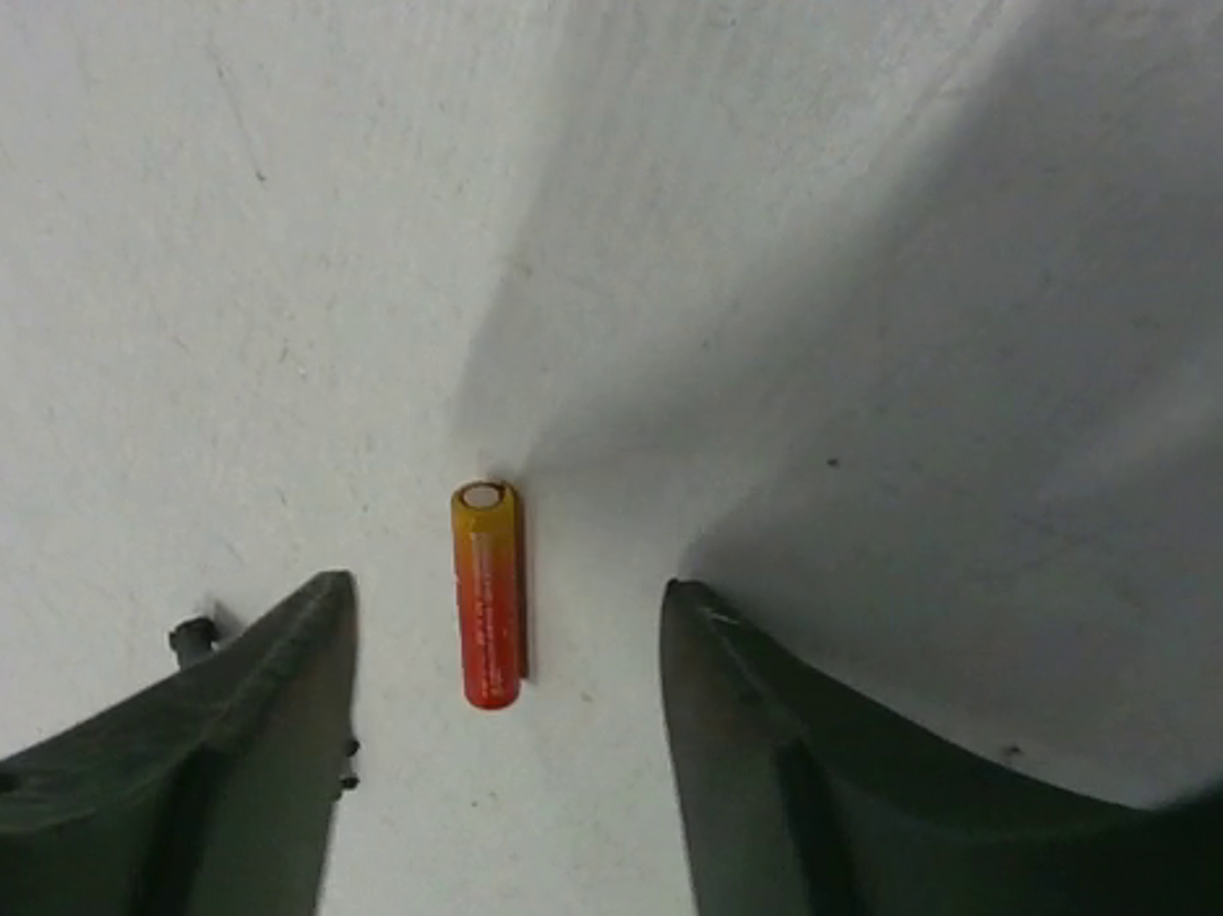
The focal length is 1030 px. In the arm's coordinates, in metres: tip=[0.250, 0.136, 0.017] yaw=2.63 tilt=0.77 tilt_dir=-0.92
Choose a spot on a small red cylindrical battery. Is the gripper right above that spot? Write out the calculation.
Small red cylindrical battery: pixel (486, 507)
Where the gripper would land: (575, 547)
Gap right in the picture ≈ -0.014 m
Gap up in the picture ≈ 0.004 m
Picture right, in the arm's axes = (cos(yaw), sin(yaw)) = (cos(2.63), sin(2.63)) = (-0.872, 0.490)
Picture up, in the arm's axes = (-sin(yaw), cos(yaw)) = (-0.490, -0.872)
Move = gap right · picture right + gap up · picture up = -0.014 · (-0.872, 0.490) + 0.004 · (-0.490, -0.872) = (0.010, -0.010) m
Goal = tip + move = (0.250, 0.136) + (0.010, -0.010) = (0.260, 0.126) m
Distance to move = √(0.010² + (-0.010)²) = 0.014 m
Lined up (within 0.02 m)? 0.014 < 0.02, so yes
